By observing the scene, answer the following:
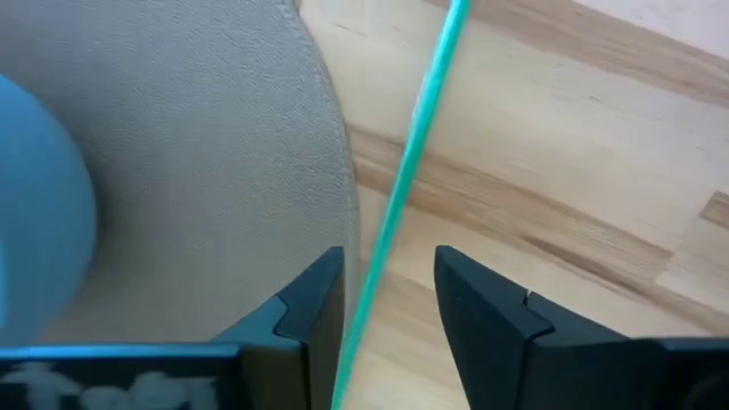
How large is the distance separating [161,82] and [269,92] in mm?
55

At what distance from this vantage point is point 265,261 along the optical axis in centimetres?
18.2

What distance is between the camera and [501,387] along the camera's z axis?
7.0cm

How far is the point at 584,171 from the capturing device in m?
0.151

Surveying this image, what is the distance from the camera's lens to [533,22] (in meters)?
0.143

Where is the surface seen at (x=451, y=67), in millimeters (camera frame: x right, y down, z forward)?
(36, -56, 152)

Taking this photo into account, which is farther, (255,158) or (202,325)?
(202,325)

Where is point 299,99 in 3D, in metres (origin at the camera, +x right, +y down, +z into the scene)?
(-0.028, -0.046, 0.163)

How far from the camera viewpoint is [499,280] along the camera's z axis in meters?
0.082

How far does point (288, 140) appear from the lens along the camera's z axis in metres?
0.168

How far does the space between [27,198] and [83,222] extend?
1.46 inches

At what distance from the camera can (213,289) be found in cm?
19.1

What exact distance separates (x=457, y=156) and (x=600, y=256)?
0.244ft

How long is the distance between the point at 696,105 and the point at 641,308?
84mm

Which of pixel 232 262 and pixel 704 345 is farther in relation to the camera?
pixel 232 262

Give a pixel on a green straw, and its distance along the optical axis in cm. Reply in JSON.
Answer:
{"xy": [412, 148], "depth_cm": 16.1}

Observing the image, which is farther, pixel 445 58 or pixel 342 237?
pixel 342 237

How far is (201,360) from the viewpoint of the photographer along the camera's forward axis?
34 millimetres
